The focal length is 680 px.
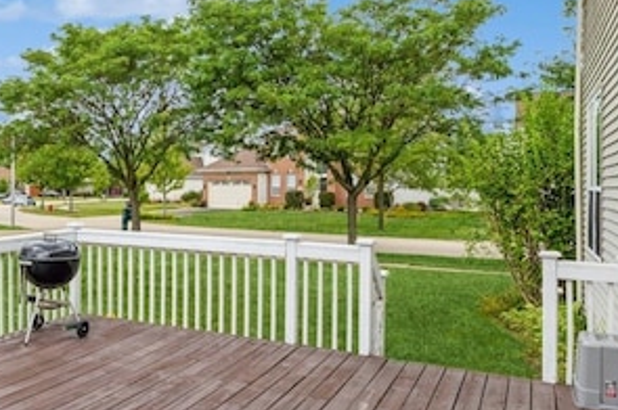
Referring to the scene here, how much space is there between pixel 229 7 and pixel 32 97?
17.9ft

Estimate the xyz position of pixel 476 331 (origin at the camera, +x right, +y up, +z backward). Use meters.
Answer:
(1.89, -1.48, -8.69)

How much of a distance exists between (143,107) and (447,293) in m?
9.80

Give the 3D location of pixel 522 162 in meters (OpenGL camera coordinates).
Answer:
(2.75, 0.60, -9.82)

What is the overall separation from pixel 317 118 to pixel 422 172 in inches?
233

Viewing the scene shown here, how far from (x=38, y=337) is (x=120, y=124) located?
1288cm

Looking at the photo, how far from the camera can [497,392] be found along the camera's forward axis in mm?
4641

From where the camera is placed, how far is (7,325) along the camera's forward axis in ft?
18.0

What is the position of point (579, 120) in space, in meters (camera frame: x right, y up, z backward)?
(3.04, 1.01, -8.66)

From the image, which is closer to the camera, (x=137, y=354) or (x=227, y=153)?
(x=137, y=354)

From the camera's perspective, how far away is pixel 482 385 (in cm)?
476

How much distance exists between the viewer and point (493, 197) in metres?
9.94

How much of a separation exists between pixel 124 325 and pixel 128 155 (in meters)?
12.7

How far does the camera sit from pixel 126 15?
17656 mm

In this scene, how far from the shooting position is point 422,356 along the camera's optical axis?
7.33 m

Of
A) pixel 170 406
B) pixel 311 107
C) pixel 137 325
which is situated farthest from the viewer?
pixel 311 107

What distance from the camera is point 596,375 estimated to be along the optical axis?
4395 millimetres

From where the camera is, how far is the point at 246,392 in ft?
14.0

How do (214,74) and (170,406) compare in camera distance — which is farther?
(214,74)

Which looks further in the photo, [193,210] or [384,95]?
[193,210]

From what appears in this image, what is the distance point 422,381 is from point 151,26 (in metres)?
14.8

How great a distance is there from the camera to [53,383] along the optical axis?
413cm

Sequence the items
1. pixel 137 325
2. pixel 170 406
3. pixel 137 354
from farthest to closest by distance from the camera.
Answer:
1. pixel 137 325
2. pixel 137 354
3. pixel 170 406
